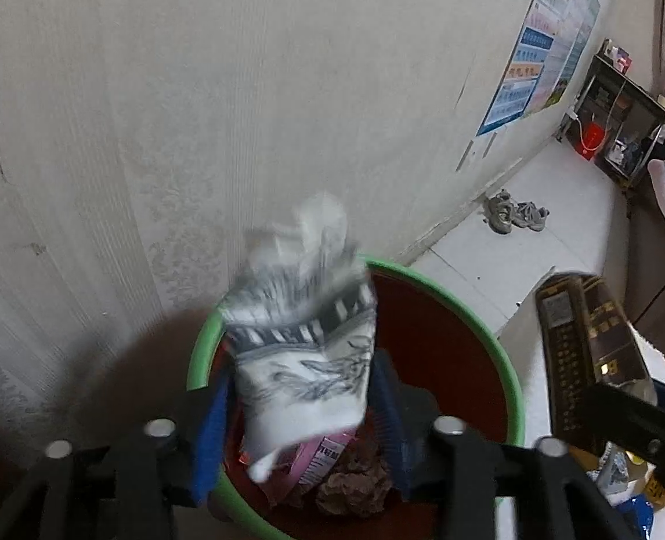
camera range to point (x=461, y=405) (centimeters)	29.6
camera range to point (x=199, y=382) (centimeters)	20.1
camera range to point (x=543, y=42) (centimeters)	65.8
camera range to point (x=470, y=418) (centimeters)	27.7
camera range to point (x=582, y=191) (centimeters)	163.5
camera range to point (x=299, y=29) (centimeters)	23.2
